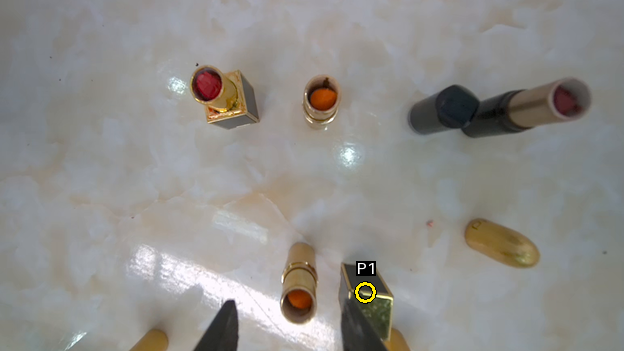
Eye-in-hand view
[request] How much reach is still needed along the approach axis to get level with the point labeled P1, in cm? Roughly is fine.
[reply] The point labeled P1: 4cm.
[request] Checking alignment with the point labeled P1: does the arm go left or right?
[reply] The point labeled P1? right.
